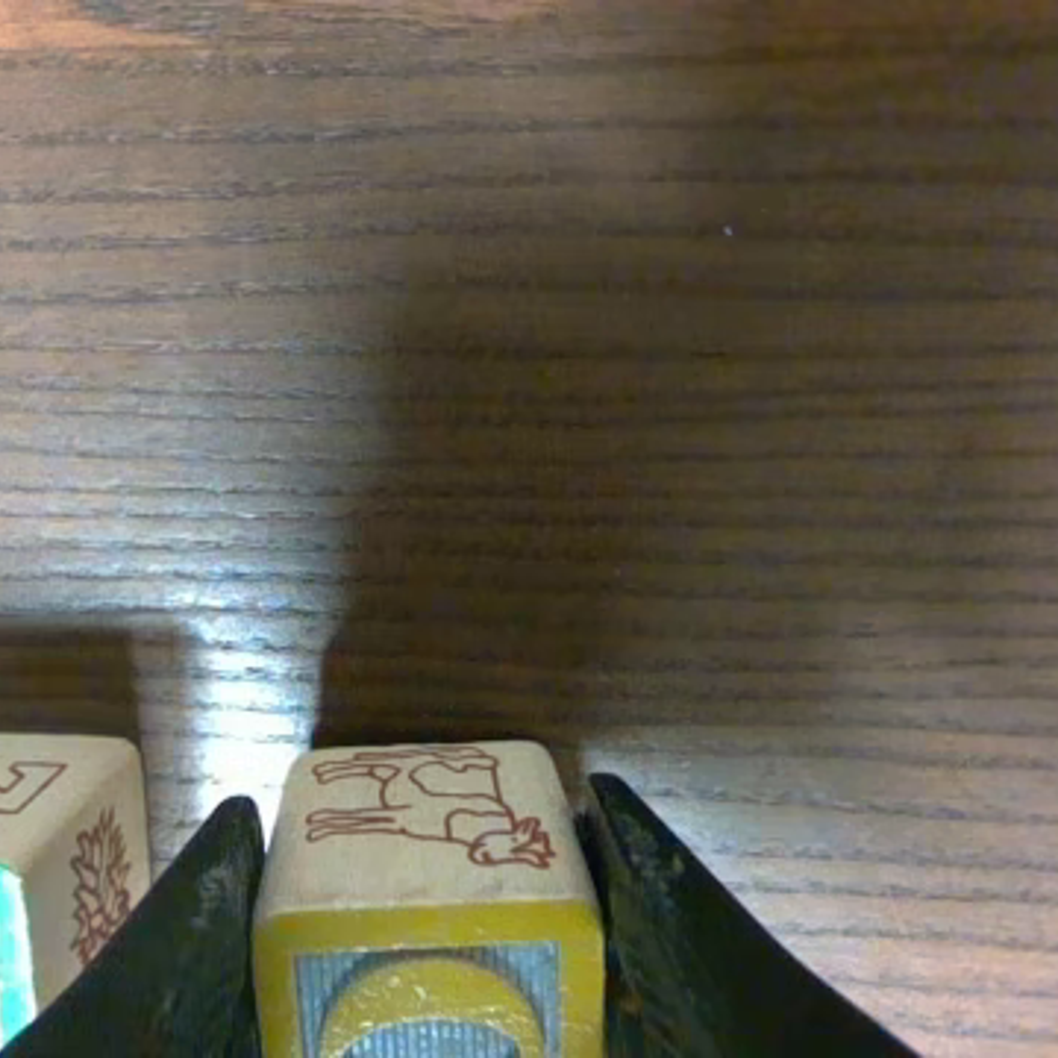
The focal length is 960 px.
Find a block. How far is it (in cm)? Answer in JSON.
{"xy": [424, 924], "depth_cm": 8.0}
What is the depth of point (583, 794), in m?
0.110
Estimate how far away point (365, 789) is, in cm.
9.9
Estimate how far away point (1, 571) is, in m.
0.113
